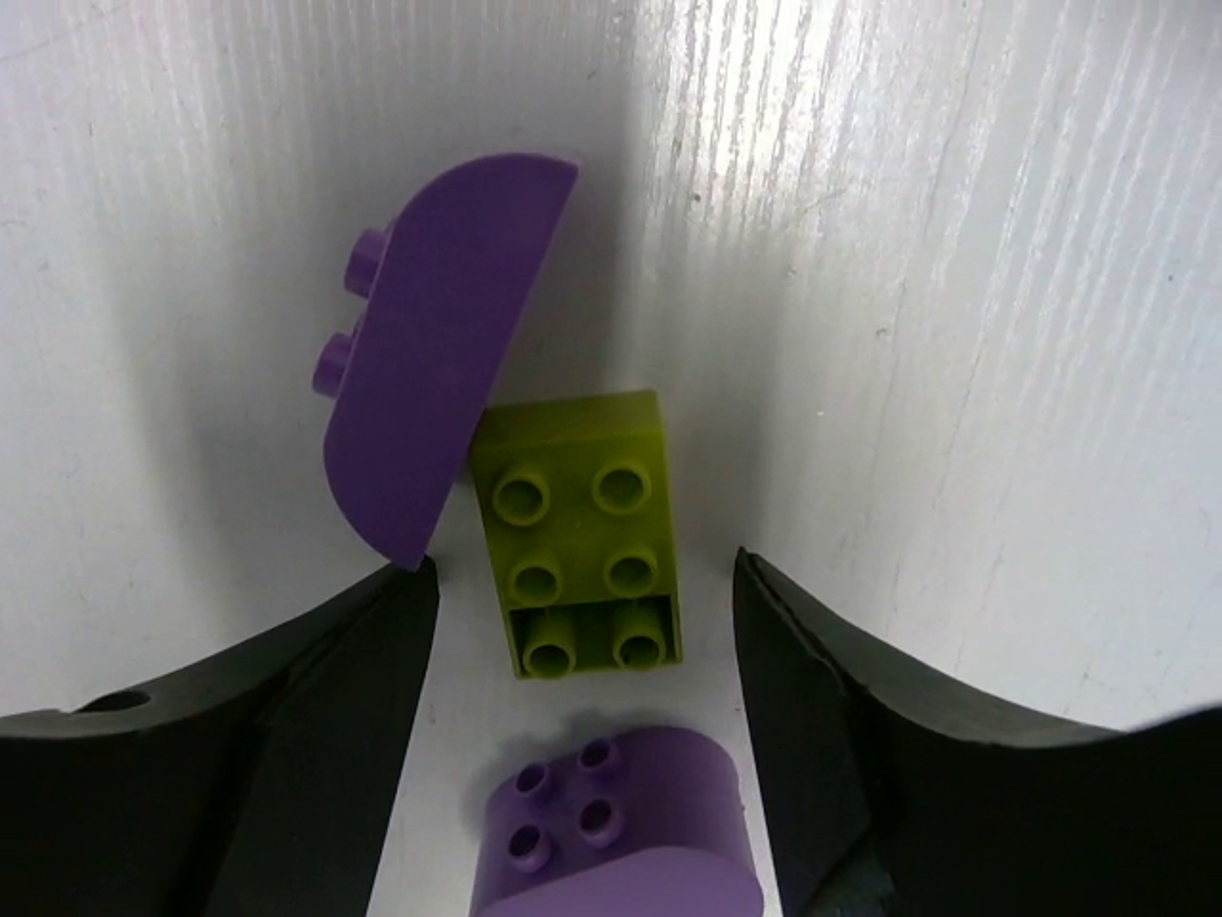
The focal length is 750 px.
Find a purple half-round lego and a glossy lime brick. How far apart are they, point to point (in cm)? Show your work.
Purple half-round lego: at (625, 826), depth ≈ 14.8 cm
Glossy lime brick: at (569, 472), depth ≈ 12.1 cm
Offset across the image ≈ 7.1 cm
Depth offset = 14.8 - 12.1 = 2.7 cm
Distance = √(offset across the image² + depth offset²) = √(7.1² + 2.7²) = 7.6 cm
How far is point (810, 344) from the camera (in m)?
0.134
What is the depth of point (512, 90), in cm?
11.5
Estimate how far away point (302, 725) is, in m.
0.086
